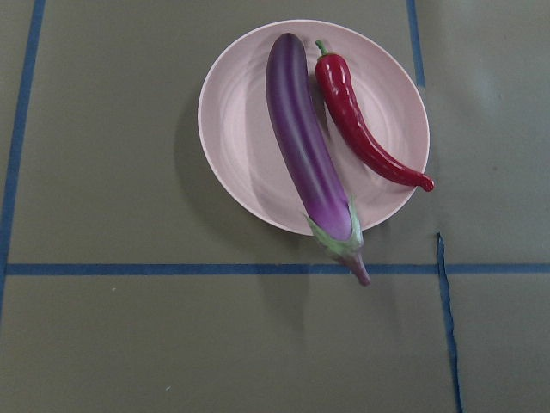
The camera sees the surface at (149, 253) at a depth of 36 centimeters.
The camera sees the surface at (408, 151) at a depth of 40 centimeters.
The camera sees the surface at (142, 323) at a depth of 35 centimeters.
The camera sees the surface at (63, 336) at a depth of 33 centimeters.
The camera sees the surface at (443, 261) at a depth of 40 centimeters.
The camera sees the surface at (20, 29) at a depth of 39 centimeters.
